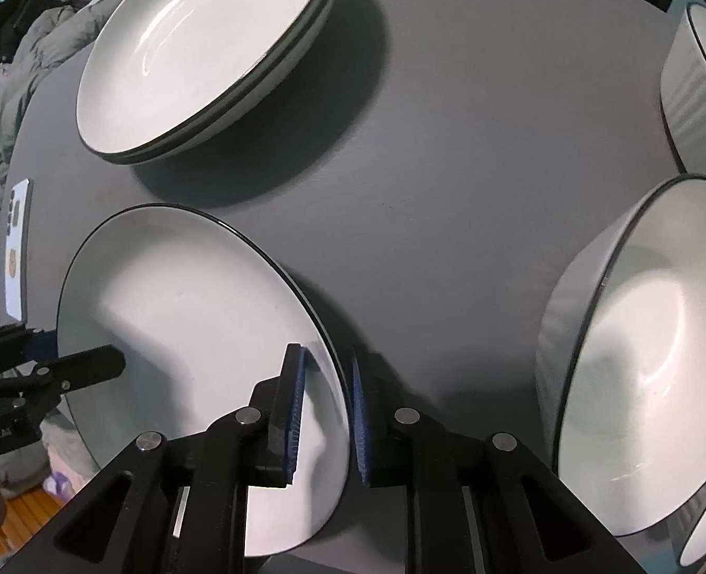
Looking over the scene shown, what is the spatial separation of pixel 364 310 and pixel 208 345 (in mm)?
85

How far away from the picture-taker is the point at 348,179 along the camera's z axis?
15.4cm

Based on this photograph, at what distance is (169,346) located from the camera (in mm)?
162

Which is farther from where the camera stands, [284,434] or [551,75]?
[551,75]

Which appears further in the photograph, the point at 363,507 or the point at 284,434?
the point at 363,507

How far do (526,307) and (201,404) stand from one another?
7.16 inches

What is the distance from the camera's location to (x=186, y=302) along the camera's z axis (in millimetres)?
156

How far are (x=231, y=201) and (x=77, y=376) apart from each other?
13.8 centimetres

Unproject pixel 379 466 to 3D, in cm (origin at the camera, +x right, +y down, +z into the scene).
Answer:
(0.7, 4.2, 6.8)

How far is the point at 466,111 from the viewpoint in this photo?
0.458 ft

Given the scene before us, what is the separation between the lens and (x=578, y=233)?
0.13 m

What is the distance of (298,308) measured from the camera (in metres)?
0.14

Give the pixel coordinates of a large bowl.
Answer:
(650, 353)

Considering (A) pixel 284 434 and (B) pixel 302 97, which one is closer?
(A) pixel 284 434

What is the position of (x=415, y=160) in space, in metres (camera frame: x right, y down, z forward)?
(0.031, -0.061, 0.147)

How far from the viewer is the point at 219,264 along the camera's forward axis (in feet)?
0.49

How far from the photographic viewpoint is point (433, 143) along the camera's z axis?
145mm

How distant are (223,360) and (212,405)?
30 millimetres
